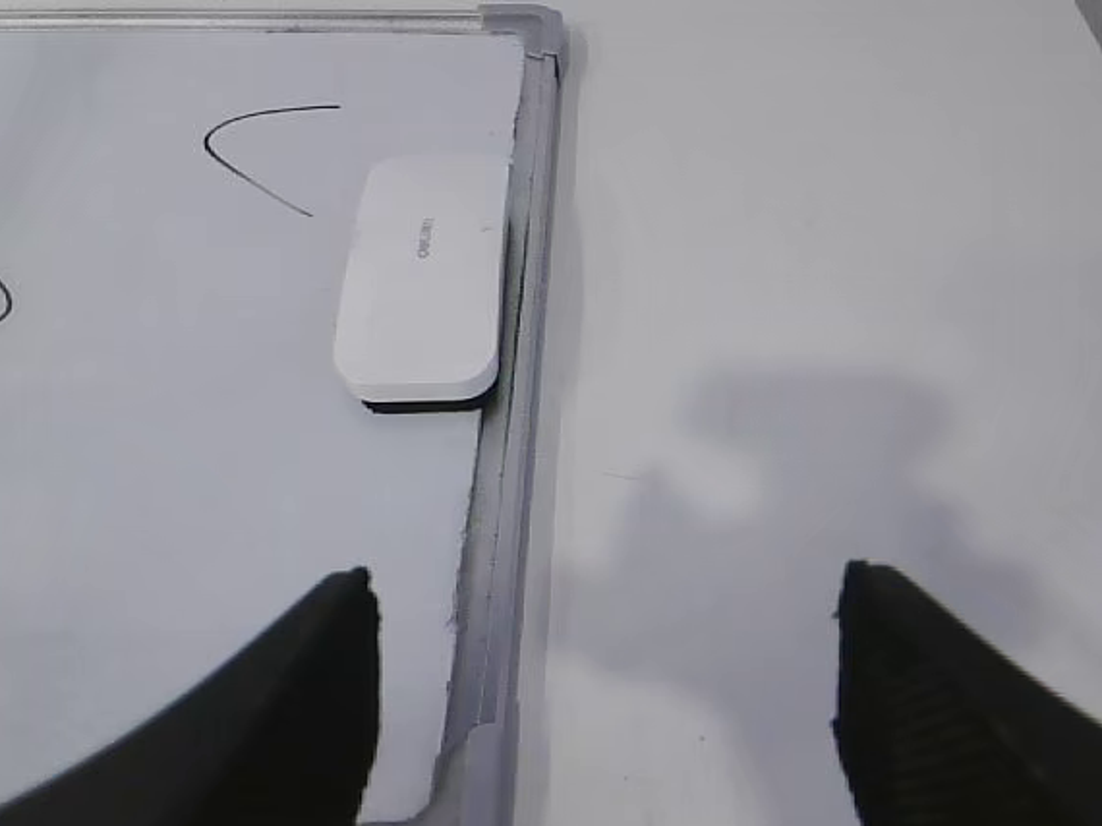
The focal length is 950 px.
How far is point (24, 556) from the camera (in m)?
0.336
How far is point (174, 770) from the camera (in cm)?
7.5
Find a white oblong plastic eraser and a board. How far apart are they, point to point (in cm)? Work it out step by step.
White oblong plastic eraser: at (418, 333), depth ≈ 35.6 cm
Board: at (190, 465), depth ≈ 35.8 cm
Gap across the image ≈ 9.9 cm
Depth gap = 35.8 - 35.6 = 0.2 cm
Distance = sqrt(gap across the image^2 + depth gap^2) = sqrt(9.9^2 + 0.2^2) = 9.9 cm
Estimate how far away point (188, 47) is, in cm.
51.7
